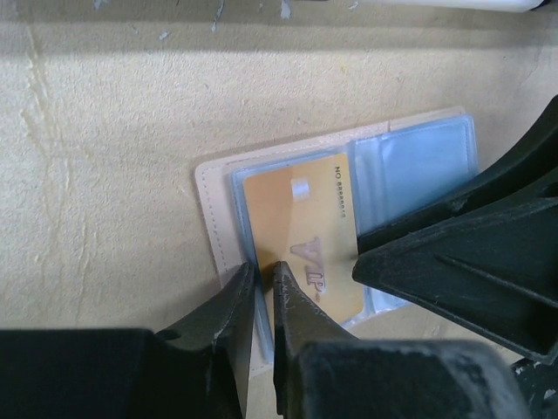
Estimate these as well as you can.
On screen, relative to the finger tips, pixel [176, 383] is lower.
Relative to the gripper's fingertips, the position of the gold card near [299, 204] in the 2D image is higher.
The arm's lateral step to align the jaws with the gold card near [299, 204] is 1.5 cm right.
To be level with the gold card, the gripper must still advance 2.3 cm.
